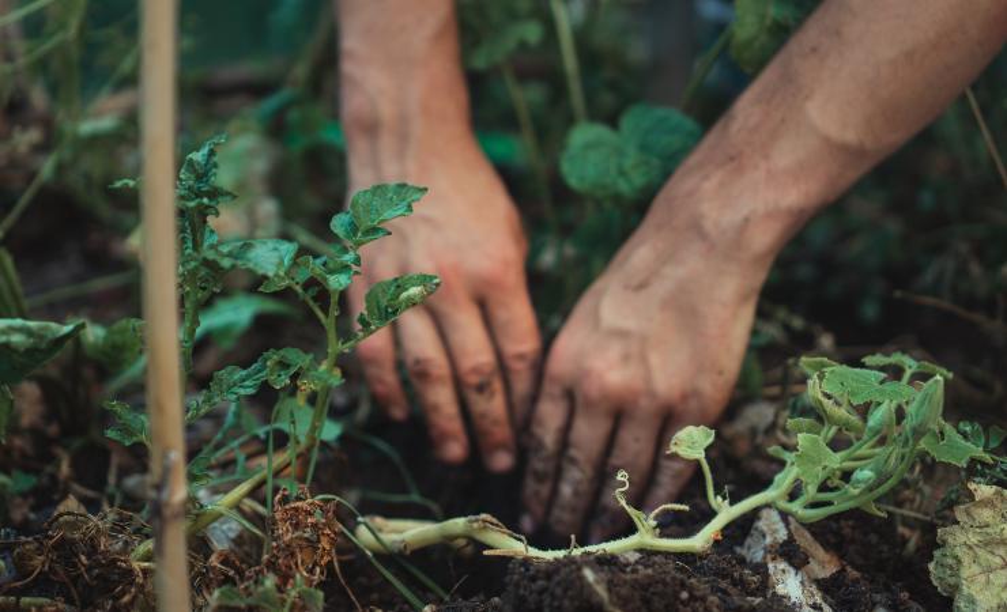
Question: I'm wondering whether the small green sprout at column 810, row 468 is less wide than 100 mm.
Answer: Yes

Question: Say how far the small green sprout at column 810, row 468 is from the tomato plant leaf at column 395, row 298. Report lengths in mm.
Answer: approx 217 mm

